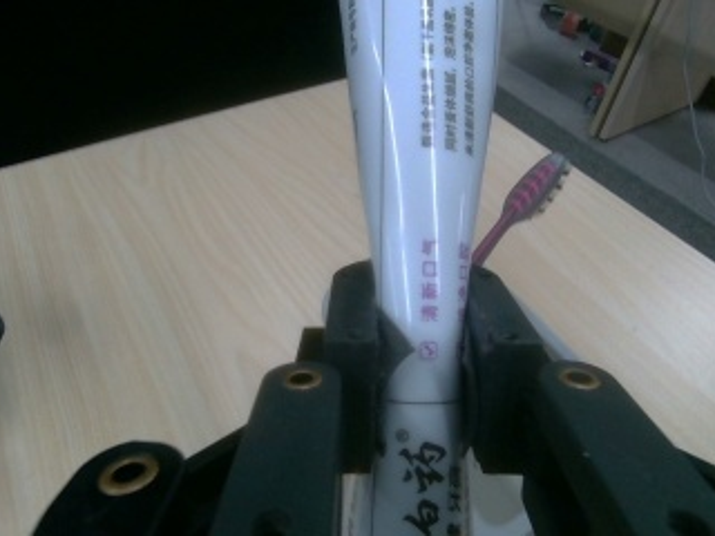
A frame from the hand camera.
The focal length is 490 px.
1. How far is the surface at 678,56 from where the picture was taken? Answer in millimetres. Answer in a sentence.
The picture puts the surface at 678,56 at a depth of 1432 mm.
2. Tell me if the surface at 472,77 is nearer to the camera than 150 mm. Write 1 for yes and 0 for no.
1
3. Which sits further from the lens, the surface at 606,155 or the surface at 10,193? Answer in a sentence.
Between the surface at 10,193 and the surface at 606,155, the one lying at greater depth is the surface at 606,155.
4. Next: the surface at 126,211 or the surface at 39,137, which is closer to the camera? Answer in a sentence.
Weighing the surface at 126,211 against the surface at 39,137 for camera distance, the nearer is the surface at 126,211.
